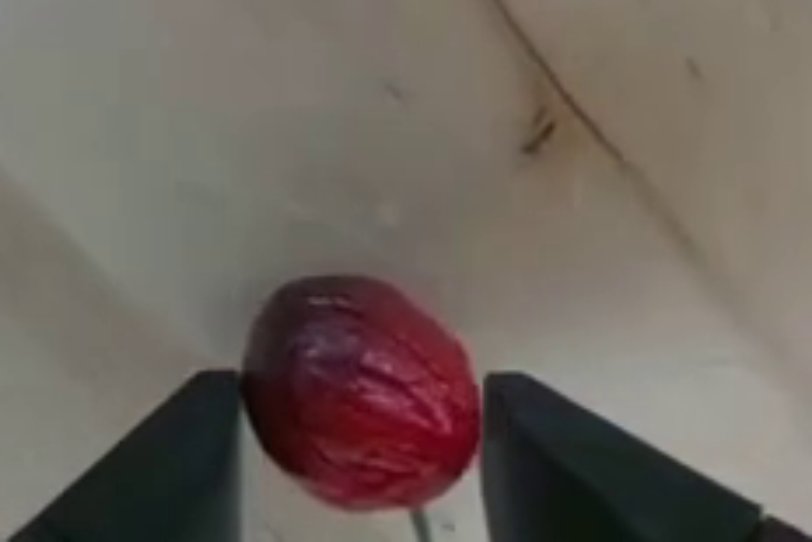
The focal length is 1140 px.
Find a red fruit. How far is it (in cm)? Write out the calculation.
Position in the image: (362, 393)
Edges: (243, 393), (477, 393)
Apparent span = 477 - 243 = 234 px
True span: about 2.1 cm
Distance = focal length * true span / apparent span = 1140 * 2.1 / 234 = 10.2 cm
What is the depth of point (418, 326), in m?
0.10
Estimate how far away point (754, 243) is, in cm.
10.8
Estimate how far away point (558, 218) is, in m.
0.11
